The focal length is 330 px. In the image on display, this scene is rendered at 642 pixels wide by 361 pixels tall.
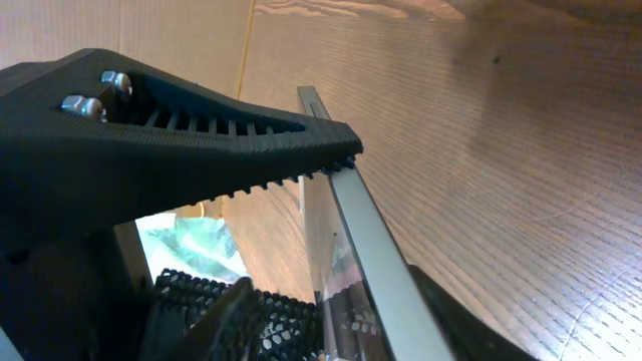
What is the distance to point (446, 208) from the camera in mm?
234

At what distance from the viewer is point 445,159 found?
0.235m

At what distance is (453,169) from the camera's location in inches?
9.05

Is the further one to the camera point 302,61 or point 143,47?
point 143,47

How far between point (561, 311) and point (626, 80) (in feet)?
0.388

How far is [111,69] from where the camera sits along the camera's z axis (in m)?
0.082

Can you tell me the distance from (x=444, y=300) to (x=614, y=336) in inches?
5.63

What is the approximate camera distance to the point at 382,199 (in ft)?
0.960

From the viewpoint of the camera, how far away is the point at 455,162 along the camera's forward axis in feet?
0.749

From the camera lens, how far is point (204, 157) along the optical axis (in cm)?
6.3

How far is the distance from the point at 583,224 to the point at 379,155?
16.2 centimetres

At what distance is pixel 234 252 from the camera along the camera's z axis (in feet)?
2.876

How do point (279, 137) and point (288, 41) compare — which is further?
point (288, 41)

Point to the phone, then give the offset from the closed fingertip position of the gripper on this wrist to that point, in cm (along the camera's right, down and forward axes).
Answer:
(366, 241), offset (0.9, -2.3, -3.5)

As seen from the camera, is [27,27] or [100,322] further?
[27,27]

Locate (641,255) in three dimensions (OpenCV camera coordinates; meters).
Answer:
(0.145, 0.034, 0.145)

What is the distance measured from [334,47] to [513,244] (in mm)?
276

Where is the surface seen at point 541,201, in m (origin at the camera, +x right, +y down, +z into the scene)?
(0.124, 0.012, 0.180)
